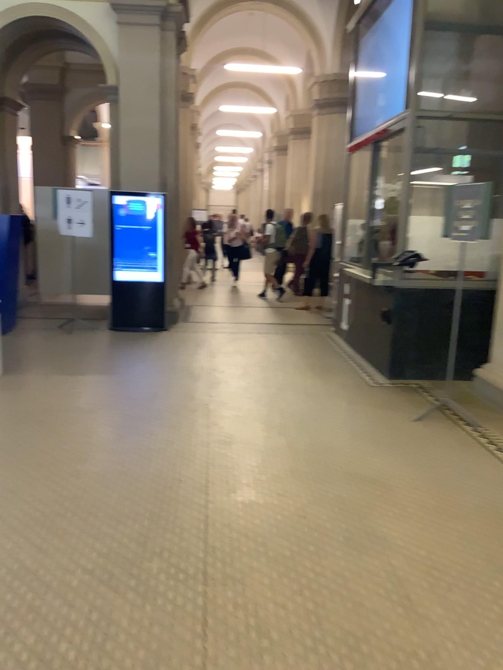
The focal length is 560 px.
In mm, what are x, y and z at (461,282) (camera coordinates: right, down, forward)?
(1596, -341, 4246)

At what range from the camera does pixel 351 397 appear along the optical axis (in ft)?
15.9

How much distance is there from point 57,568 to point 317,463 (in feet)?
5.50

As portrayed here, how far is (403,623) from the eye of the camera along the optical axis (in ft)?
6.94

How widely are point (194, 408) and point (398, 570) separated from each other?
90.3 inches

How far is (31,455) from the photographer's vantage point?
3438 millimetres

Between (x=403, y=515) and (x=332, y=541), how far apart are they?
0.48 metres

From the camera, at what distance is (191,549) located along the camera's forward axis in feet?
8.30

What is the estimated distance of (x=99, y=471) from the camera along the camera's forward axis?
3.27 metres

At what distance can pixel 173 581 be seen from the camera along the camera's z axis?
2309mm

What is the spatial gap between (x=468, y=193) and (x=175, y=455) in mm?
2824

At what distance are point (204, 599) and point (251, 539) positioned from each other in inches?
18.6

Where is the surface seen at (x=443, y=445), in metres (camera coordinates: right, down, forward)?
(1.32, 0.80, 3.83)

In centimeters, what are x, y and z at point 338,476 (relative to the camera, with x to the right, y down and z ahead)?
(52, 88, 332)

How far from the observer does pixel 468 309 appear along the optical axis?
4.55 meters

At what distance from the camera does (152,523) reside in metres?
2.73

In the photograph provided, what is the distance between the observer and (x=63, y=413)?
416 cm

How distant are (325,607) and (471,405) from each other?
2896 millimetres
